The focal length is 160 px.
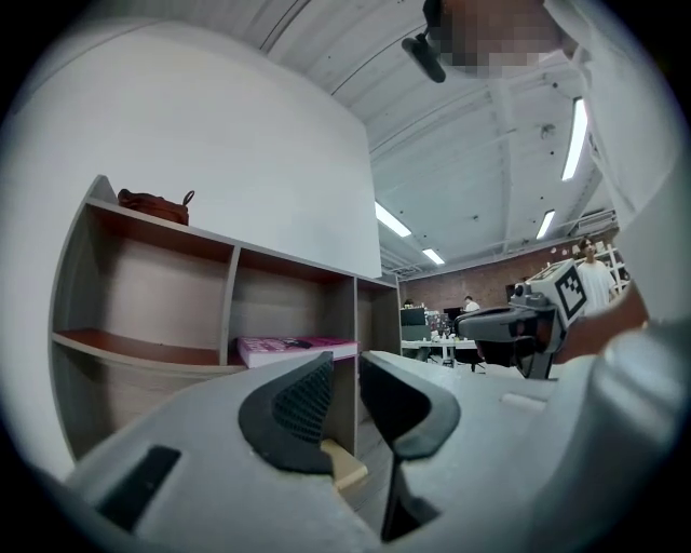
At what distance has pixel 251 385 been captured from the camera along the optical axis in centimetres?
6.1

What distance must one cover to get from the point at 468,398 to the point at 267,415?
7.7cm

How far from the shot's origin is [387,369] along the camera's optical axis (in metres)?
0.08

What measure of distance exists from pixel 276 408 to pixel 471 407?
78mm

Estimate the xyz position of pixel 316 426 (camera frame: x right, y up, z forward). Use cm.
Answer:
(-2.0, -9.8, 8.2)

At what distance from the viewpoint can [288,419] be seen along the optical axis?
0.06m

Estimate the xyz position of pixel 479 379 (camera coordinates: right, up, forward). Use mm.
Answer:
(62, -49, 56)

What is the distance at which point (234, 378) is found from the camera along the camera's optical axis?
0.210ft

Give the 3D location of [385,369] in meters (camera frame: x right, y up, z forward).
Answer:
(0.021, -0.051, 0.079)

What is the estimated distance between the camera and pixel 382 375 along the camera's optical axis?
80mm

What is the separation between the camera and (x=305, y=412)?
74 mm

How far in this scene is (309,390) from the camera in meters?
0.08

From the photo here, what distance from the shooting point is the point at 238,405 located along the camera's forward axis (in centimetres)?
4.6

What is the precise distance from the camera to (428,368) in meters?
0.07

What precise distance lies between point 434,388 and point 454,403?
0.040 feet
